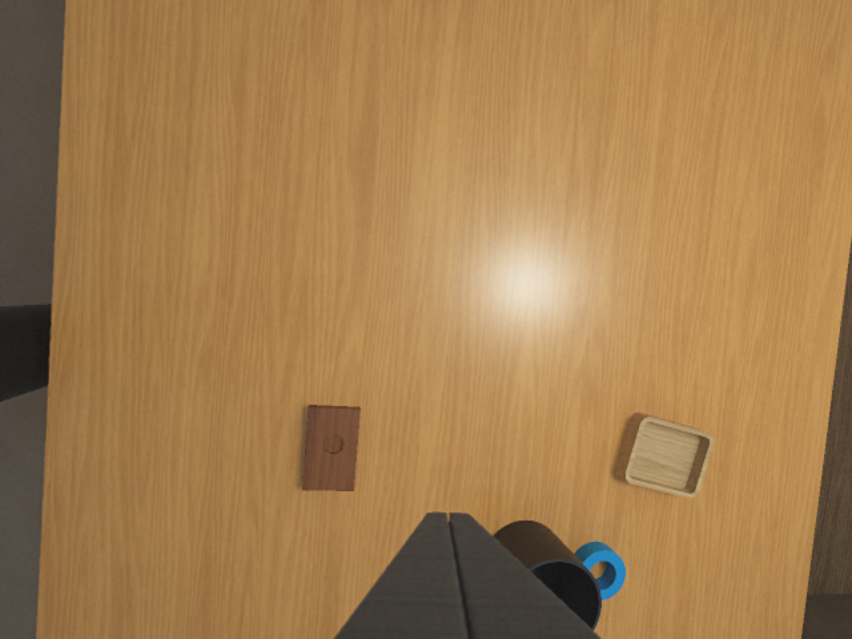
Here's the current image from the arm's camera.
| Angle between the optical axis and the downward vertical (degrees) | 10 degrees |
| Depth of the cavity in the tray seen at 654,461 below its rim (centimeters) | 1.4 centimeters |
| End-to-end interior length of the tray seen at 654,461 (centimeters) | 8.2 centimeters |
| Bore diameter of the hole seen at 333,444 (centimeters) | 1.9 centimeters |
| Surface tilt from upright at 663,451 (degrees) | 90 degrees |
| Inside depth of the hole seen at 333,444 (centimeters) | 0.4 centimeters |
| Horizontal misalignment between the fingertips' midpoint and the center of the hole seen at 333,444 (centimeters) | 9.2 centimeters |
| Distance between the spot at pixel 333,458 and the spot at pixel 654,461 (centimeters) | 34.4 centimeters |
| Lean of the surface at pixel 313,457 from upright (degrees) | 90 degrees |
